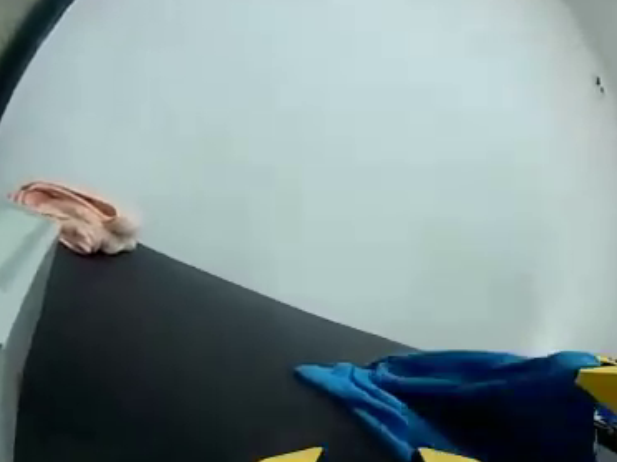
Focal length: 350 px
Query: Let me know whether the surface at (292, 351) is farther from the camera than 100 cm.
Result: no
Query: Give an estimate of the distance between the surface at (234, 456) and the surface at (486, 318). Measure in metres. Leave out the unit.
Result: 1.082
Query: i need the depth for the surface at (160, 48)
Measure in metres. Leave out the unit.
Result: 0.550
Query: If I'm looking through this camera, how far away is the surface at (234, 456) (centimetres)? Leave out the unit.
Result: 15.4
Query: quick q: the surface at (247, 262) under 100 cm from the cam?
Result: yes
